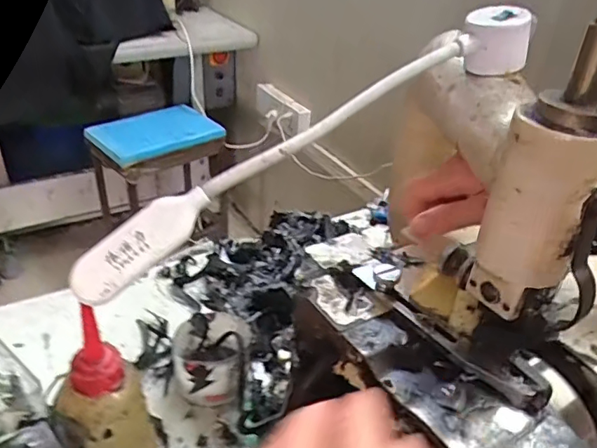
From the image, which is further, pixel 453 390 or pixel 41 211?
pixel 41 211

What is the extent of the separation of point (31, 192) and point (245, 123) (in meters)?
0.663

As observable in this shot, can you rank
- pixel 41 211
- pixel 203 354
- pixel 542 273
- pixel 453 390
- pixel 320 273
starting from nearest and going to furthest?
pixel 542 273
pixel 453 390
pixel 320 273
pixel 203 354
pixel 41 211

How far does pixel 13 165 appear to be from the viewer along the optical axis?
171.3 centimetres

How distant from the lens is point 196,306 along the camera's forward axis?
0.549 metres

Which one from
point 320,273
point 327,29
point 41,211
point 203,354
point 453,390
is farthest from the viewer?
point 41,211

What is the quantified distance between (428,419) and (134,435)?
201mm

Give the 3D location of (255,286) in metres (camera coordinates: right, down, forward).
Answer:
(-0.045, 0.065, 0.544)

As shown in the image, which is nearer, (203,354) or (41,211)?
(203,354)

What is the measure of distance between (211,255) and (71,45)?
1.040 metres

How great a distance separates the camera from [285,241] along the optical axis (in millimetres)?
624

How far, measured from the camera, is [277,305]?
540mm

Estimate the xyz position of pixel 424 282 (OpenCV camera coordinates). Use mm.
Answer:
(86, 40, 355)

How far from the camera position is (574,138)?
0.785ft

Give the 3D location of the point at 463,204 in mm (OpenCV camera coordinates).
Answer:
(115, -13, 365)

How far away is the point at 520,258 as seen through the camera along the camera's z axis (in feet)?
0.900

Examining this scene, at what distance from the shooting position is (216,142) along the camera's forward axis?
4.474ft

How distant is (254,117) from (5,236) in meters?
0.833

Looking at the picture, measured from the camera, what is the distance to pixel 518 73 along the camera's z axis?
328 millimetres

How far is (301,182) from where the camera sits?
1451 millimetres

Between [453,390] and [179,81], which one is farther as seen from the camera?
[179,81]

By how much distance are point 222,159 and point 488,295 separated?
1.267 metres

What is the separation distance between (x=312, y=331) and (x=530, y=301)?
0.153 meters
